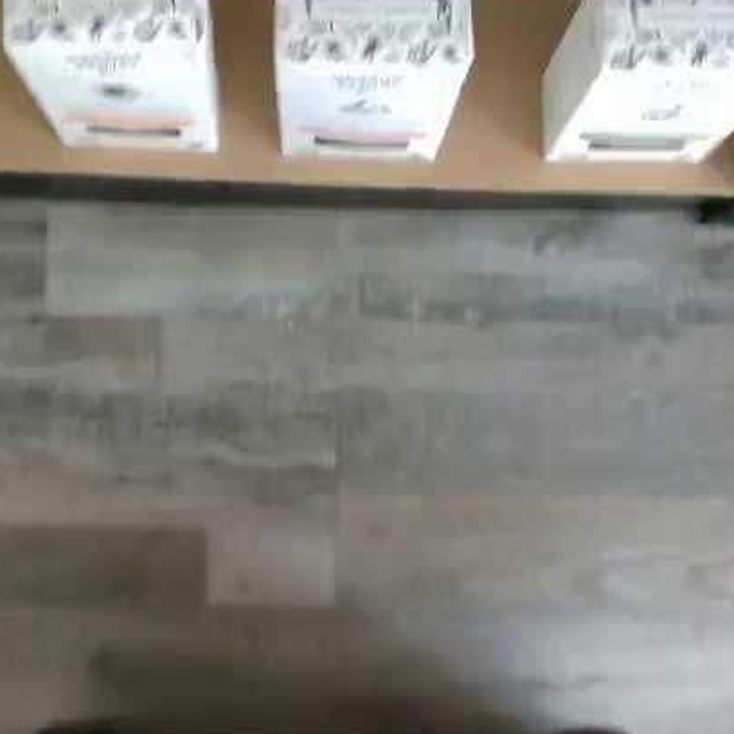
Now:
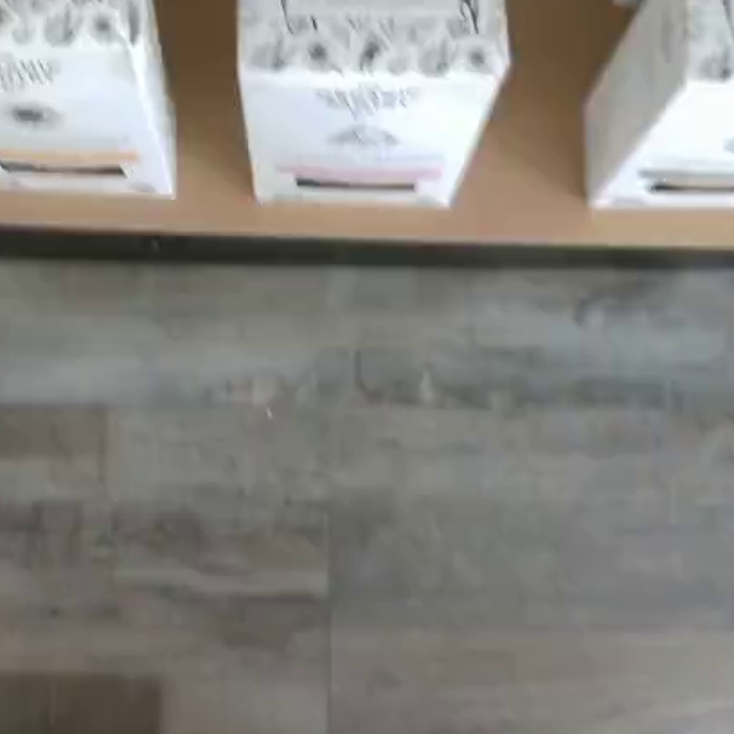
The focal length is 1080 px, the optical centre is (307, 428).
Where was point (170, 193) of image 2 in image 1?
[214, 148]
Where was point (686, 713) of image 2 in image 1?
[614, 558]
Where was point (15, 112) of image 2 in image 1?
[104, 89]
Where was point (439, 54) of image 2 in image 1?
[422, 50]
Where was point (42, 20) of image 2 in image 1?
[132, 24]
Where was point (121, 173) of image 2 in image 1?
[178, 134]
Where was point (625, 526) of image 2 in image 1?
[570, 414]
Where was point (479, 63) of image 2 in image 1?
[451, 56]
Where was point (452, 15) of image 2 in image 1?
[431, 20]
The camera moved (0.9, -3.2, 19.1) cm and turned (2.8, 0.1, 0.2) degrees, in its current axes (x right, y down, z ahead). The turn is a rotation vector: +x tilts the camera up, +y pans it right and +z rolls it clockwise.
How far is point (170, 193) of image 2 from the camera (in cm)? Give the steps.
In image 1: (214, 148)
Lens distortion: small
With the camera's turn undone = (214, 148) rotated by (-2.8, -0.1, -0.2) degrees = (212, 204)
Parallax in x = 212 − 170 = 42 px
Pixels from centre = 212 − 307 = -95 px
Depth = (focal length × move right − pixels from centre × move ahead) / parallax = (1080 × 0.9 − (-95) × 19.1) / 42 = (972 − (-1814.5)) / 42 = 2786.5 / 42 = 66.3 cm
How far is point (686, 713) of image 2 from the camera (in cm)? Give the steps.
In image 1: (614, 558)
Lens distortion: small
With the camera's turn undone = (614, 558) rotated by (-2.8, -0.1, -0.2) degrees = (615, 611)
Parallax in y = 611 − 713 = -102 px
Pixels from centre = 611 − 428 = 183 px
Depth = (focal length × move down − pixels from centre × move ahead) / parallax = (1080 × (-3.2) − 183 × 19.1) / (-102) = (-3456 − 3495.3) / (-102) = -6951.3 / (-102) = 68.2 cm
